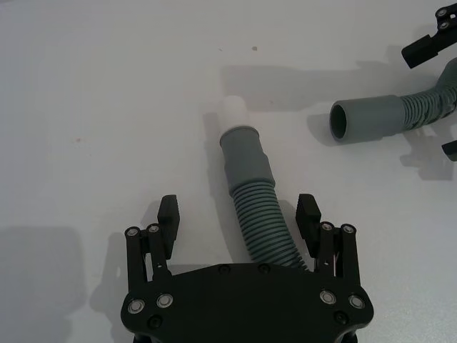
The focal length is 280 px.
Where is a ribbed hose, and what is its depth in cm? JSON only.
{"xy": [270, 244], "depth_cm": 13.0}
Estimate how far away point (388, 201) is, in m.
0.160
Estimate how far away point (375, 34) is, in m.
0.234
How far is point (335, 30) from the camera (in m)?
0.229
